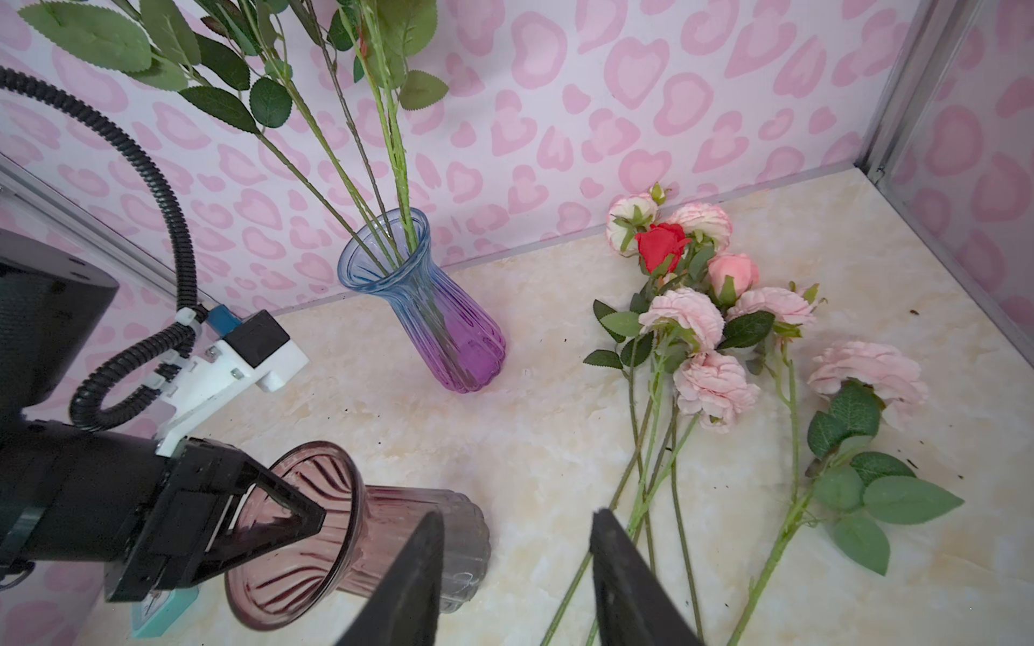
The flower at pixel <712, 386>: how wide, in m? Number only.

0.066

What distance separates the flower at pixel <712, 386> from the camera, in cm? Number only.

34.2

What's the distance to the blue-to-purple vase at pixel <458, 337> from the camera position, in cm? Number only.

41.9

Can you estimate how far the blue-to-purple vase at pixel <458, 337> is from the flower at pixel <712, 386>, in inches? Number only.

10.5

